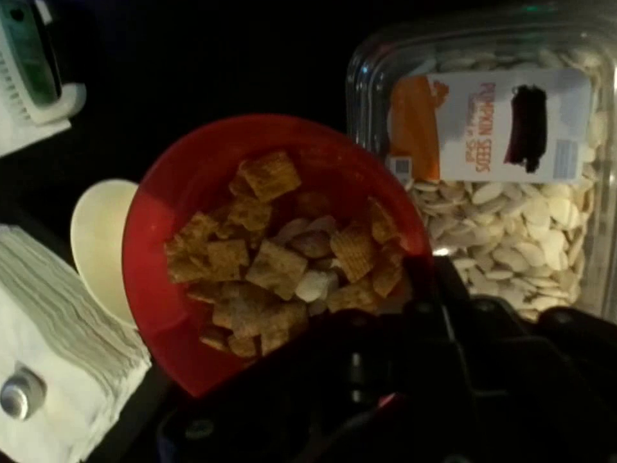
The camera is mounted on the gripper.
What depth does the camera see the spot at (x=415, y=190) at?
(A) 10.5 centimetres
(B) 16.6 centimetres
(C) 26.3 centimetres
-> (C)
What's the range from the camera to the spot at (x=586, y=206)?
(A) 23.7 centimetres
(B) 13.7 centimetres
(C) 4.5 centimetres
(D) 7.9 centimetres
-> (A)
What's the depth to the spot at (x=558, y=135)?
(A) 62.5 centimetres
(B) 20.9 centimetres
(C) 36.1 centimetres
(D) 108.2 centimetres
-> (B)
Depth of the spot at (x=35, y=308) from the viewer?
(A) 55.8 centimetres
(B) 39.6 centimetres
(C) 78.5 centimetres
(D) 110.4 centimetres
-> (B)
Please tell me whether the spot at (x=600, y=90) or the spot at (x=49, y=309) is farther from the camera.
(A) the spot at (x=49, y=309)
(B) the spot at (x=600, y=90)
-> (A)
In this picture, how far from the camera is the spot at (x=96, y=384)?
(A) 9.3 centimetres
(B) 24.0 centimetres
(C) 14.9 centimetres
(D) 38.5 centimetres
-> (D)
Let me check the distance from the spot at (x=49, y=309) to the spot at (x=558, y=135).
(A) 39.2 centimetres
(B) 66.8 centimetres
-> (A)
